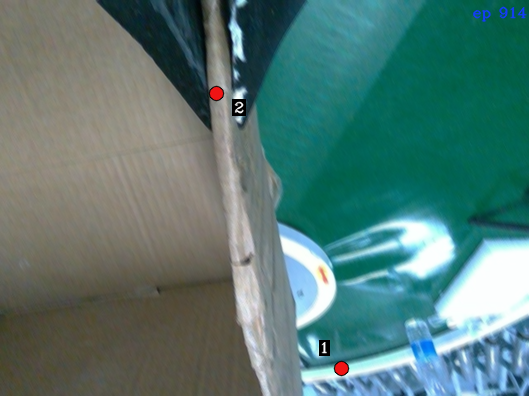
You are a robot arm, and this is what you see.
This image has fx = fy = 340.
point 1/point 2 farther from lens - Point 1
